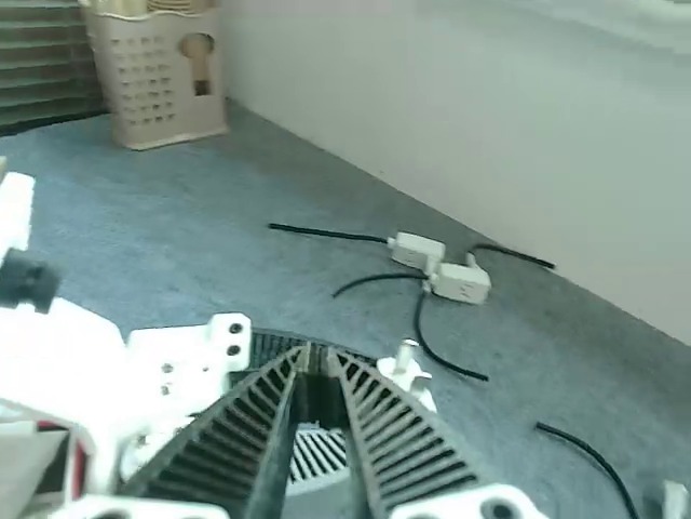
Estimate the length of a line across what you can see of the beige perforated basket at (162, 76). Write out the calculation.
True span: about 16.1 cm
Opposite edges: (98, 75), (222, 67)
Apparent span = sqrt((222 - 98)^2 + (75 - 67)^2) = 124 px
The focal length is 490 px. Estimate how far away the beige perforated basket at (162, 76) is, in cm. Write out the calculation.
Distance = focal length * true span / apparent span = 490 * 16.1 / 124 = 63.6 cm
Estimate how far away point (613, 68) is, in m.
0.452
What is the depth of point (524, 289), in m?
0.536
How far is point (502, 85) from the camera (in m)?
0.531
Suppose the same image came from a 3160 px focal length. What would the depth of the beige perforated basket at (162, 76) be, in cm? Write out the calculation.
Distance = focal length * true span / apparent span = 3160 * 16.1 / 124 = 410.3 cm
